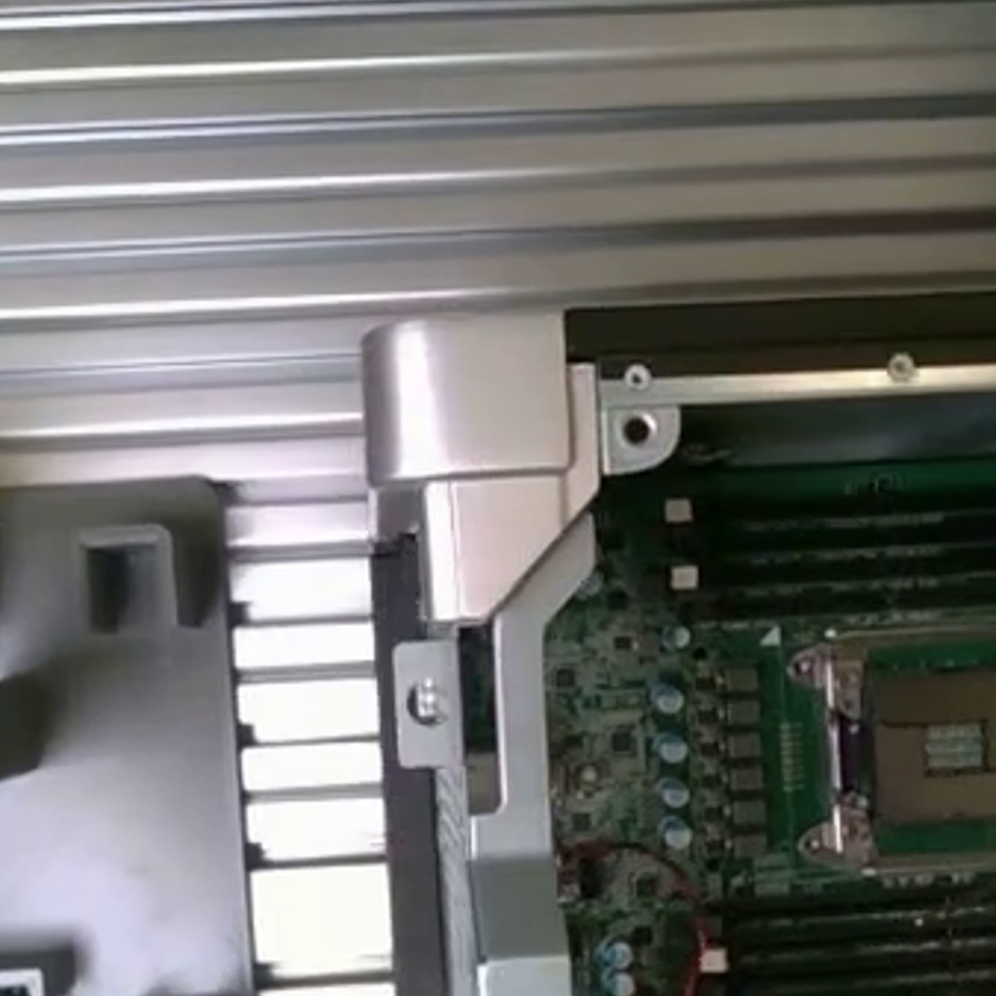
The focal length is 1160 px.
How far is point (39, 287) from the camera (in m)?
0.38
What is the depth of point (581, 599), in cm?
36.3
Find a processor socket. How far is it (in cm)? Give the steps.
Location: (956, 761)
Opposite edges: (937, 631), (951, 870)
Apparent span = √((951 − 937)² + (870 − 631)²) = 239 px
Actual span ≈ 7.6 cm
Distance from the camera = focal length × actual span ÷ apparent span = 1160 × 7.6 ÷ 239 = 36.9 cm
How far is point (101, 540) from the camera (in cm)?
33.6
